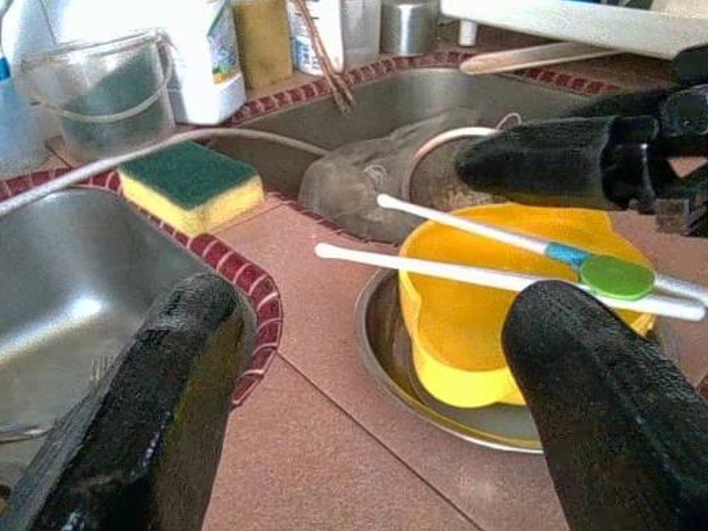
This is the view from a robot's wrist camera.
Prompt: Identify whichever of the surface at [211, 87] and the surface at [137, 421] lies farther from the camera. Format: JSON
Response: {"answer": "surface at [211, 87]"}

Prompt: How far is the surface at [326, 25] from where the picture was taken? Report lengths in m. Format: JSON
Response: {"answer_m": 0.638}

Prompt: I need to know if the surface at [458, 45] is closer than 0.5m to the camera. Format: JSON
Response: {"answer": false}

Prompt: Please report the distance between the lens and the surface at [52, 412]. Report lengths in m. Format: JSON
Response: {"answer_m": 0.447}

